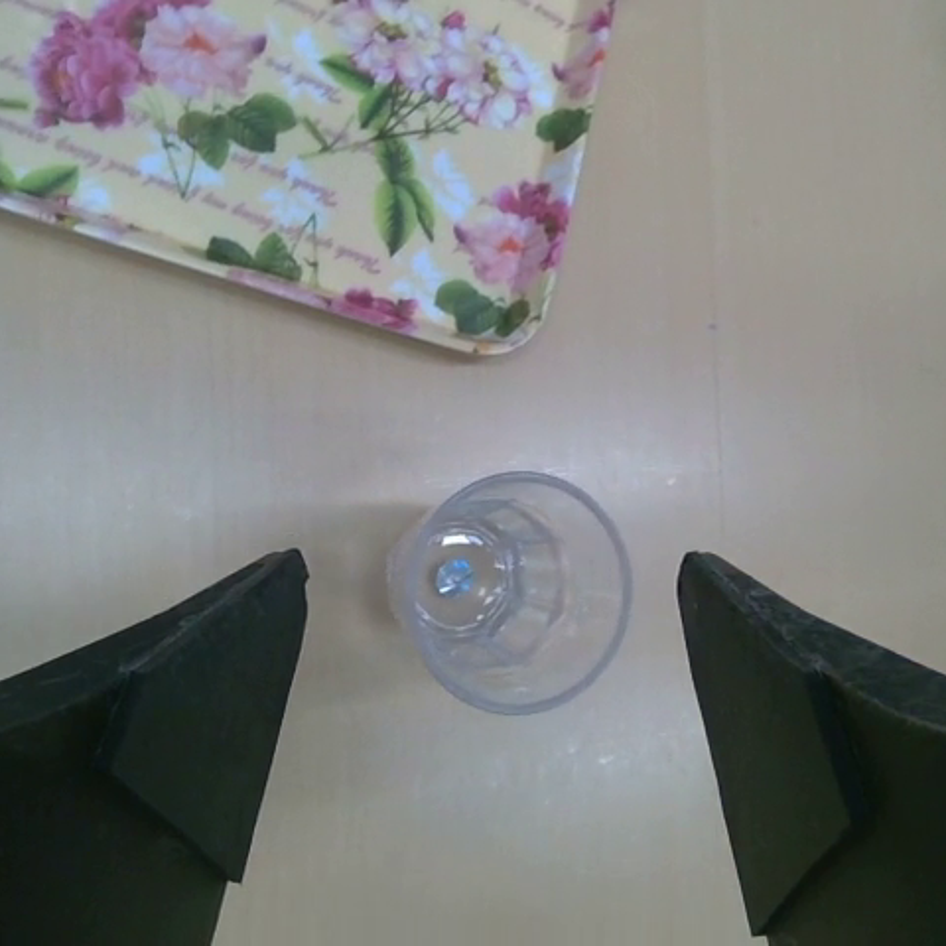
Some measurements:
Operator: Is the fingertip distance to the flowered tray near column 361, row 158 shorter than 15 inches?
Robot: yes
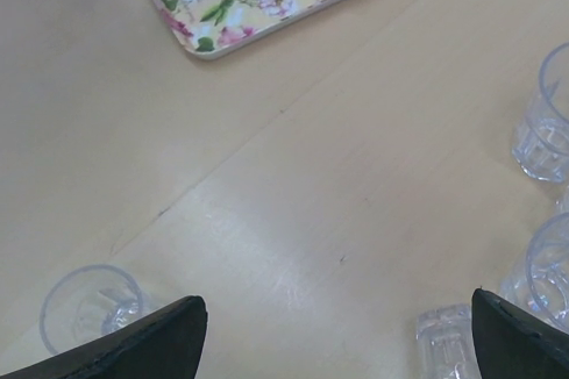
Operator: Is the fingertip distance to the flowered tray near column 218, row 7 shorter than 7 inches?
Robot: no
